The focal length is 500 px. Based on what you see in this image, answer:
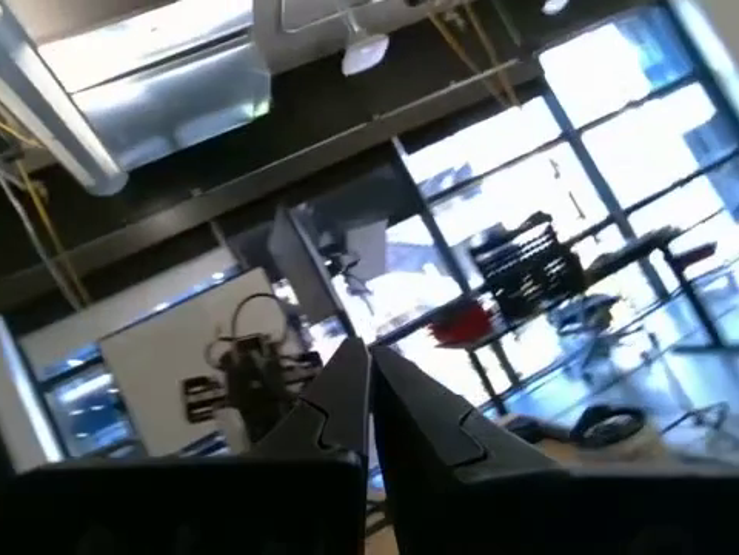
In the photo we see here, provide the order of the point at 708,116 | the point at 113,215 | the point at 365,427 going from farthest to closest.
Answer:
the point at 708,116 → the point at 113,215 → the point at 365,427

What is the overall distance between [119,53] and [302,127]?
1.403 meters

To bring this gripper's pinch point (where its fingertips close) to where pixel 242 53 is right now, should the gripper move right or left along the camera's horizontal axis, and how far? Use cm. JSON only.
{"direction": "left", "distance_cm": 67.6}

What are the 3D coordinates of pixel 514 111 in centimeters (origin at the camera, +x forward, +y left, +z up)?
(401.4, -112.2, 128.9)

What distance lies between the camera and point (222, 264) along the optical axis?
319.2 cm

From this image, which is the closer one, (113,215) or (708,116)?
(113,215)

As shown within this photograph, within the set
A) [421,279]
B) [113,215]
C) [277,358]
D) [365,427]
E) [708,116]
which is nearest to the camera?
[365,427]

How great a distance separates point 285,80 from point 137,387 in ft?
7.349

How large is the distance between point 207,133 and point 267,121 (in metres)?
0.504

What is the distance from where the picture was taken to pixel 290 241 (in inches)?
50.32

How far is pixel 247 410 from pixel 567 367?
11.666 ft

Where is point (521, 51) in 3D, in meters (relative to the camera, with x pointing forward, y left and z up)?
(3.964, -1.157, 1.737)

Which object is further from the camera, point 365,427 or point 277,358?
point 277,358

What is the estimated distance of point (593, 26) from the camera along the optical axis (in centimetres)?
412.3

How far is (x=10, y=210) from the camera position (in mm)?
2875

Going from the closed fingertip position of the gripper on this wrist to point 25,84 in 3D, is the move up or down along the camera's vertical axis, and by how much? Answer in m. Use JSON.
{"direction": "up", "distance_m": 0.670}

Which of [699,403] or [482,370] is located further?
[482,370]

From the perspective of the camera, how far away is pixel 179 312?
2.587m

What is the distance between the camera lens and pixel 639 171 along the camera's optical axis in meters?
4.113

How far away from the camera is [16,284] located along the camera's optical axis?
9.257 ft

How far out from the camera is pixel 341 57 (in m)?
3.579

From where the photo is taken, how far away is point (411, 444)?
7.6 centimetres

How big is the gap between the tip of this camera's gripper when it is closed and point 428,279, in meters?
3.656

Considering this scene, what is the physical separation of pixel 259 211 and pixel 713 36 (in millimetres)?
3804

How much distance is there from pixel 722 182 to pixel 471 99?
2196 mm

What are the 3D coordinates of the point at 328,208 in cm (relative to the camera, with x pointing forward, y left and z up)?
(362.6, 30.1, 49.3)

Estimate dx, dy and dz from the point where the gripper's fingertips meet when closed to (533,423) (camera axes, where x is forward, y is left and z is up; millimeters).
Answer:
(714, -258, -214)
